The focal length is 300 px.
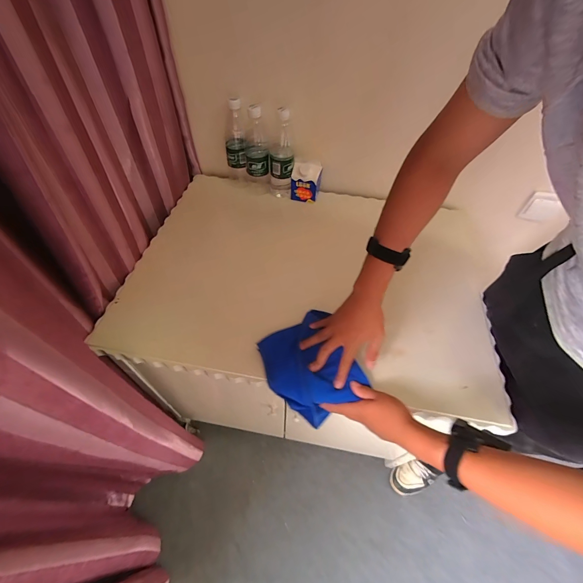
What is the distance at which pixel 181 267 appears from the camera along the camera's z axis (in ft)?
2.445

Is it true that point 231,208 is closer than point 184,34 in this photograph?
No

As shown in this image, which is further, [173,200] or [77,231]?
[173,200]

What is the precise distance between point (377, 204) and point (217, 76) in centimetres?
53.3

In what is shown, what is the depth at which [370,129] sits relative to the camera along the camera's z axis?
872 millimetres

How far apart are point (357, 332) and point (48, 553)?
0.593 m

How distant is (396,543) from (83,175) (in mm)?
1208

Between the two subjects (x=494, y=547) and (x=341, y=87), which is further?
(x=494, y=547)

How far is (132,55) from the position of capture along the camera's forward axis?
55.0 centimetres

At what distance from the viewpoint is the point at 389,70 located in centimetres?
76.7

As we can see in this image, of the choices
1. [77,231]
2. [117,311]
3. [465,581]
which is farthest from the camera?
[465,581]

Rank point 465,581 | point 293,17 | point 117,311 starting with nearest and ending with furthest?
point 117,311
point 293,17
point 465,581

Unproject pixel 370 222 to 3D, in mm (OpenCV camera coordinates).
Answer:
(219, -190, 828)

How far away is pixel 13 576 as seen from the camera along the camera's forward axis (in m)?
0.397

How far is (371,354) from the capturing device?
0.511 meters

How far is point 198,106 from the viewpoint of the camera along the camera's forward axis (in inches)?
31.06

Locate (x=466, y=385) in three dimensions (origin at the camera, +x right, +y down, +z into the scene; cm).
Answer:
(32.0, 17.1, 55.2)

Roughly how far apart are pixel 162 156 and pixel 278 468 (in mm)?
991

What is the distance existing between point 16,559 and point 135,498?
1.915 feet

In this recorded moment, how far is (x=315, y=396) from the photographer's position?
53.8 centimetres

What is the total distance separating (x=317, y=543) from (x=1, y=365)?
0.961 meters

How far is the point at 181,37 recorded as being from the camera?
0.640 m

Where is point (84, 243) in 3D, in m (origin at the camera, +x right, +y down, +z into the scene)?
(-0.392, -0.091, 0.571)
